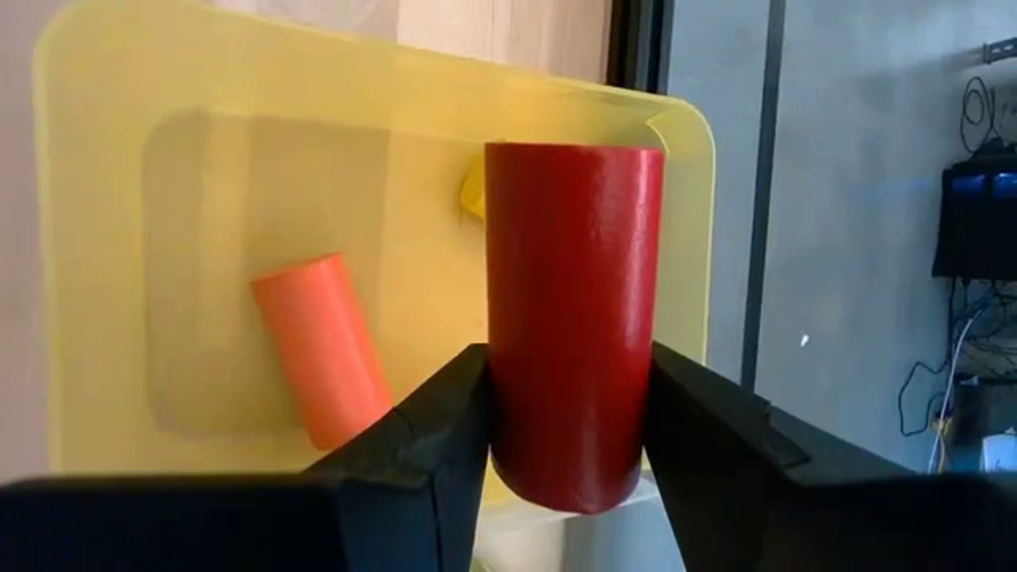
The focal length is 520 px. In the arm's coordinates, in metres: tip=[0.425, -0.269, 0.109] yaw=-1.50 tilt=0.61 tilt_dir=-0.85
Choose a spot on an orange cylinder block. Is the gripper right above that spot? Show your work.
Orange cylinder block: at (326, 358)
Going straight down, the gripper lands at: (402, 331)
Gap right in the image: about -0.033 m
Gap up in the image: about -0.005 m
Image right, in the arm's axes = (cos(yaw), sin(yaw)) = (cos(-1.50), sin(-1.50)) = (0.071, -0.997)
Image up, in the arm's axes = (-sin(yaw), cos(yaw)) = (0.997, 0.071)
Move = gap right * image right + gap up * image up = -0.033 * (0.071, -0.997) + (-0.005) * (0.997, 0.071) = (-0.007, 0.033) m
Target = tip + move = (0.425, -0.269) + (-0.007, 0.033) = (0.418, -0.236) m
Length of the move = sqrt((-0.007)^2 + 0.033^2) = 0.034 m
Lined up (within 0.02 m)? 0.034 >= 0.02, so no
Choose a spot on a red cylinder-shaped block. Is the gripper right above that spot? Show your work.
Red cylinder-shaped block: at (574, 302)
Going straight down, the gripper lands at: (402, 331)
Gap right in the image: about -0.014 m, ignoring height (the point only appears right of the landing spot because of the viewpoint)
Gap up in the image: about 0.016 m
Image right, in the arm's axes = (cos(yaw), sin(yaw)) = (cos(-1.50), sin(-1.50)) = (0.071, -0.997)
Image up, in the arm's axes = (-sin(yaw), cos(yaw)) = (0.997, 0.071)
Move = gap right * image right + gap up * image up = -0.014 * (0.071, -0.997) + 0.016 * (0.997, 0.071) = (0.015, 0.015) m
Target = tip + move = (0.425, -0.269) + (0.015, 0.015) = (0.440, -0.254) m
Length of the move = sqrt(0.015^2 + 0.015^2) = 0.021 m
Lined up (within 0.02 m)? 0.021 >= 0.02, so no
